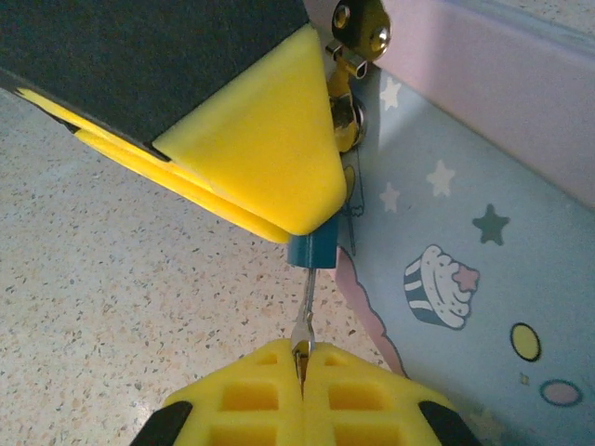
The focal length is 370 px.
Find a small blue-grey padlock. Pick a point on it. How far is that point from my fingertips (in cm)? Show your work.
Where the fingertips would meet: pixel (304, 361), depth ~ 9.3 cm
Small blue-grey padlock: pixel (313, 250), depth ~ 8.5 cm
Ahead = object depth - fingertip depth = 8.5 - 9.3 = -0.8 cm
Right of the fingertips ~ 0.2 cm
Down from the fingertips ~ -2.9 cm
Straight-line distance = sqrt(ahead**2 + right**2 + down**2) = sqrt((-0.8)**2 + 0.2**2 + (-2.9)**2) = 3.0 cm
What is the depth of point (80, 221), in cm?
25.6
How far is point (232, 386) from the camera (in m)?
0.071
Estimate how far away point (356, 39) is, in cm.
8.0
